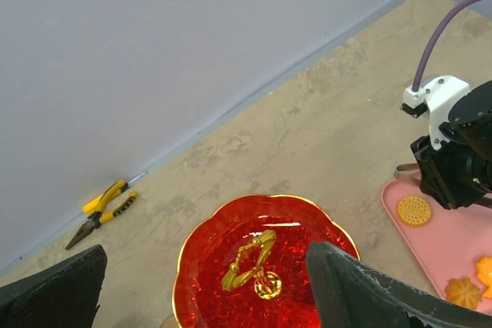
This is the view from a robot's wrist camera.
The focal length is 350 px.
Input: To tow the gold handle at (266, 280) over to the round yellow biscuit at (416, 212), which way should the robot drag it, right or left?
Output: Right.
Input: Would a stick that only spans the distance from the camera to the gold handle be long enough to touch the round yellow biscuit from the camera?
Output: No.
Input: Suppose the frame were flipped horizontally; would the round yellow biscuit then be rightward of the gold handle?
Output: No.
